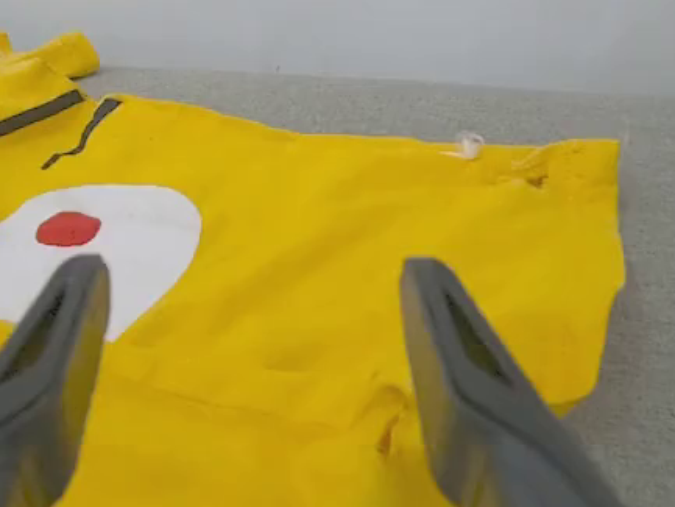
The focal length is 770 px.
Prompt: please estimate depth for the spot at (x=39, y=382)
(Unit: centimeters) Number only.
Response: 8.1

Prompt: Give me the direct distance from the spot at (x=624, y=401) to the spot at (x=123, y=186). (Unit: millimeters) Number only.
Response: 194

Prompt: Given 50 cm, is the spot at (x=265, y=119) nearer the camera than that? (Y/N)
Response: Y

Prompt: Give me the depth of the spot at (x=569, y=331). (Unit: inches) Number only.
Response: 9.4

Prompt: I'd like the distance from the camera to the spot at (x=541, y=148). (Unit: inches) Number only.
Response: 12.4

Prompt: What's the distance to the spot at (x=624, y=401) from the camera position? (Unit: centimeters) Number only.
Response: 23.6

